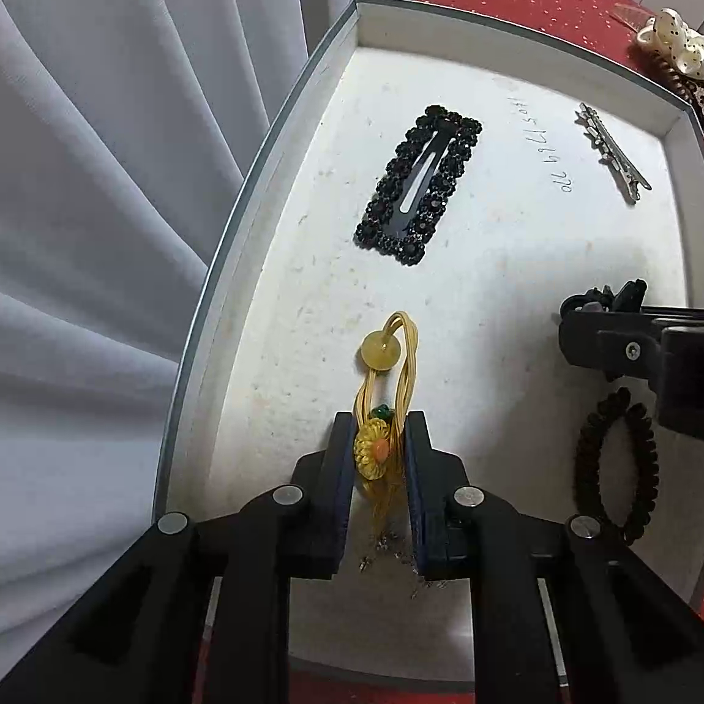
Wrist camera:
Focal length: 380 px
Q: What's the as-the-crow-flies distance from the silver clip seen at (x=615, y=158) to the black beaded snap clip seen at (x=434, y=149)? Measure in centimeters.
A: Approximately 10.2 cm.
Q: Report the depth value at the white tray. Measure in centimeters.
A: Approximately 14.2 cm.
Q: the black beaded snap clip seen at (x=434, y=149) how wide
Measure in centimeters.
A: Approximately 2.9 cm.
